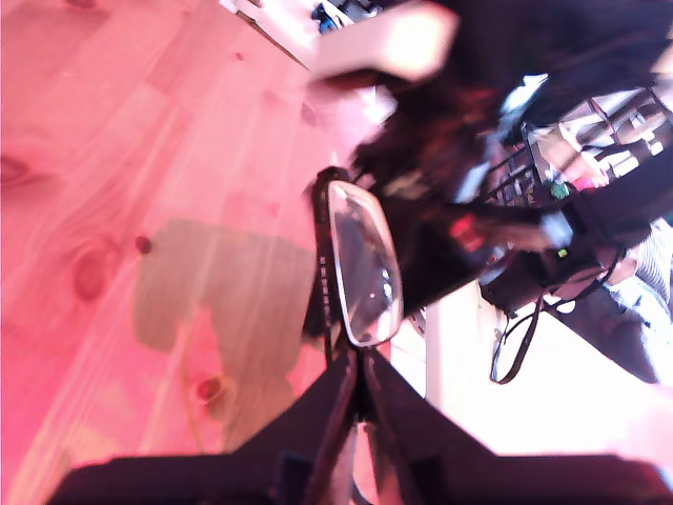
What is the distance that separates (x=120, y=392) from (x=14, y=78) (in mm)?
222

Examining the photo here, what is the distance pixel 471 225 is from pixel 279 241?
8.41 inches

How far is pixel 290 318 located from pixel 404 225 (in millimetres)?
165

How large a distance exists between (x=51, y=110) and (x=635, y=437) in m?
0.767

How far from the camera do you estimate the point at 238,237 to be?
37.0 cm

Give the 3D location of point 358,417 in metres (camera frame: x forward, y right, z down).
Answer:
(0.120, 0.004, 0.040)

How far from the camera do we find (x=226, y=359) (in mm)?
308

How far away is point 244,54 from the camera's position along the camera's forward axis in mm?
513

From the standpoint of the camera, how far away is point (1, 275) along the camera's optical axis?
0.249 m

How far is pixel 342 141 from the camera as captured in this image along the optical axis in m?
0.551

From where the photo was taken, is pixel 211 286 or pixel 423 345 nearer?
pixel 211 286

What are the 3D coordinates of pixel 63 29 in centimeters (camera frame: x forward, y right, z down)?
(36.3, -21.4, -17.4)

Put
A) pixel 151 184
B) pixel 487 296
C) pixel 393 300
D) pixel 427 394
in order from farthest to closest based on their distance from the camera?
pixel 487 296, pixel 427 394, pixel 151 184, pixel 393 300

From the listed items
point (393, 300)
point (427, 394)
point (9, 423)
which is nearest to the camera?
point (393, 300)

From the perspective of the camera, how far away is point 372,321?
13.5 centimetres

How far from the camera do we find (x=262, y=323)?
34.2cm

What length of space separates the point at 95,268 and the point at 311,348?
15.7cm

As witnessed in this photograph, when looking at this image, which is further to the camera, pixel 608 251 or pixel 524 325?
pixel 524 325

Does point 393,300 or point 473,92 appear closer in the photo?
point 393,300

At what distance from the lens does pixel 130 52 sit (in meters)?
0.399

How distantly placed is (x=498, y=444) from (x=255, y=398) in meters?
0.264

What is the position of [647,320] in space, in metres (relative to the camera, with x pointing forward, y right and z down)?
(2.419, 1.535, 0.313)

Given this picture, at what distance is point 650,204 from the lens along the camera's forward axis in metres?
0.425
